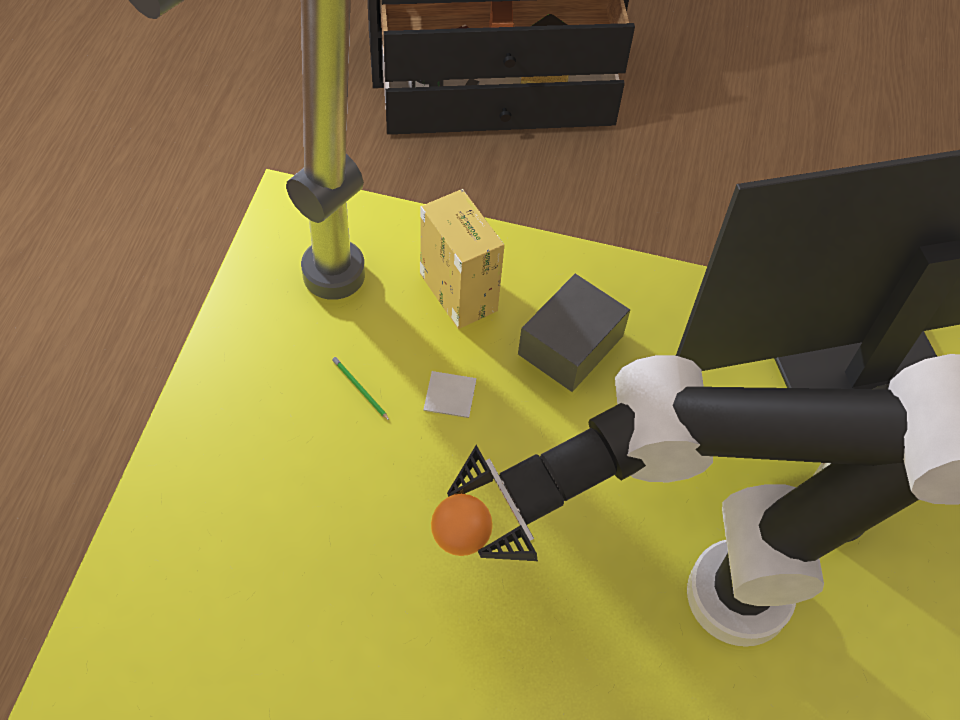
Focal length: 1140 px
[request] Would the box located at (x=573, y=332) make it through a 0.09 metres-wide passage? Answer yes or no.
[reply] No.
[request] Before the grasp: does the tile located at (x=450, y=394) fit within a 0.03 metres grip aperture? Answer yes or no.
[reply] No.
